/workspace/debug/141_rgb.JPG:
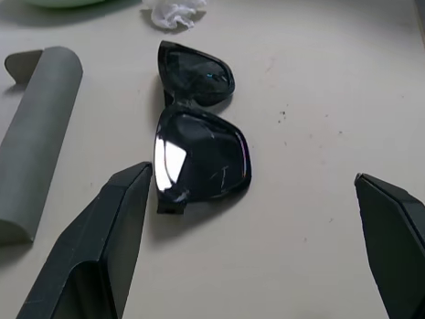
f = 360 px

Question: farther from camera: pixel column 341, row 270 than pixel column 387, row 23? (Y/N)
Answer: N.

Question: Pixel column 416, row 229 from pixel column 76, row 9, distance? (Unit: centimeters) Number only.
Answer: 40

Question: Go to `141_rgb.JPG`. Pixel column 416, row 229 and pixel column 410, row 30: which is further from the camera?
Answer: pixel column 410, row 30

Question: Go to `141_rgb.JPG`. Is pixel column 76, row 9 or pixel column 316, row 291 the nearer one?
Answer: pixel column 316, row 291

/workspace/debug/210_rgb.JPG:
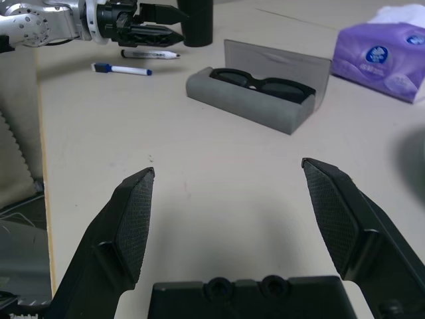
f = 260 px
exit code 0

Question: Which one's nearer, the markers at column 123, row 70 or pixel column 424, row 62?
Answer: pixel column 424, row 62

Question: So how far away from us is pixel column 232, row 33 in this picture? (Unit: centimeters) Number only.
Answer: 58

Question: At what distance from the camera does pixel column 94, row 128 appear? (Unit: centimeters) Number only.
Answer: 31

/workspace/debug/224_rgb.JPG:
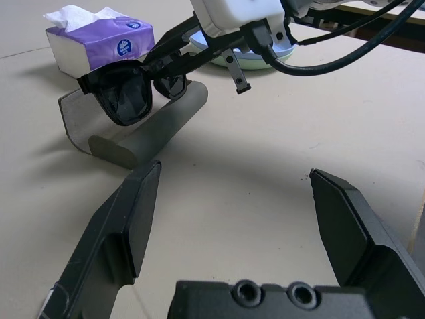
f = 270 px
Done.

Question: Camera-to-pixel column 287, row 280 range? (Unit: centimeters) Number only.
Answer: 19

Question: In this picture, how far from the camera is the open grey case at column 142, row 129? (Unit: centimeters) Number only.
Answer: 27

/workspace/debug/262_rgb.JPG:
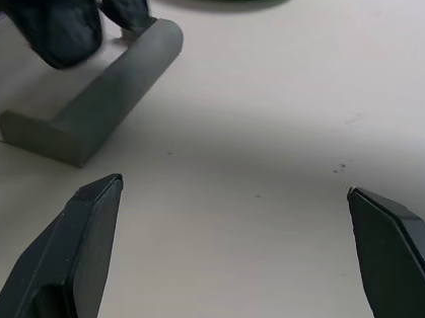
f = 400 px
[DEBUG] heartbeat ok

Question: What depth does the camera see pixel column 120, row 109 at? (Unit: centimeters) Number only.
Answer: 27

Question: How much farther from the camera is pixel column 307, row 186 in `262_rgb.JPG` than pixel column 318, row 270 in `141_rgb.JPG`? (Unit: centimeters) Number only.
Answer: 9

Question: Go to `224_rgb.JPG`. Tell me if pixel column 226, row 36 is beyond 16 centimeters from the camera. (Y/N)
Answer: Y.

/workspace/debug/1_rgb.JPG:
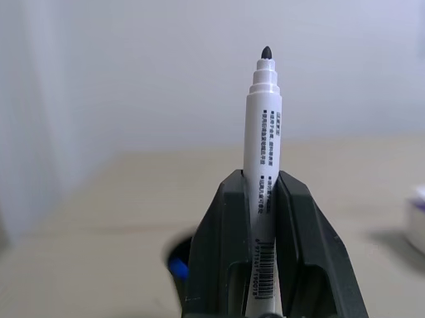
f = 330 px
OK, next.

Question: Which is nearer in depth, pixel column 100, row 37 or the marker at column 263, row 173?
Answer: marker at column 263, row 173

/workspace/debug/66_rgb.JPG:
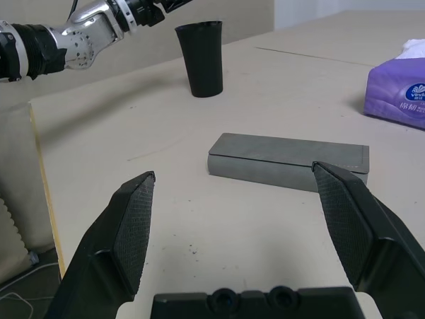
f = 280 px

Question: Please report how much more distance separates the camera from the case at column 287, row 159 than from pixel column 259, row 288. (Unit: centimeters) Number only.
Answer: 8

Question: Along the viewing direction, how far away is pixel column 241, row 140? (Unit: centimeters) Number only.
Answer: 31

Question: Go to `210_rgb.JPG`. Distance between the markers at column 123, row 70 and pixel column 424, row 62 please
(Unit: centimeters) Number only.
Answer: 41

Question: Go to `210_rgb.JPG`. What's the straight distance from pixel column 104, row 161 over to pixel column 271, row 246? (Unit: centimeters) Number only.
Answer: 18

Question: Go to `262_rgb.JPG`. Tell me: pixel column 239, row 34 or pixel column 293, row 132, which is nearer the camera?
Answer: pixel column 293, row 132

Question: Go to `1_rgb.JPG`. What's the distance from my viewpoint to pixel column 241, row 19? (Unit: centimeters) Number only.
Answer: 89

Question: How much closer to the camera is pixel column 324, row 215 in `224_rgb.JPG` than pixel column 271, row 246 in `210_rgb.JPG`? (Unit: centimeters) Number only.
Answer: 8

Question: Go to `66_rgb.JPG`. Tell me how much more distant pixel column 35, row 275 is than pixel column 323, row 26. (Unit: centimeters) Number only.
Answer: 21

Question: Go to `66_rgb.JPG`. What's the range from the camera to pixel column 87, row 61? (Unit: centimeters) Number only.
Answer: 41

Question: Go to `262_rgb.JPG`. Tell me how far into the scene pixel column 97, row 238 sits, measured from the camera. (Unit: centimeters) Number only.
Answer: 10

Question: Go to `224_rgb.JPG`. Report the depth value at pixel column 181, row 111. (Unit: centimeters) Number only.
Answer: 31

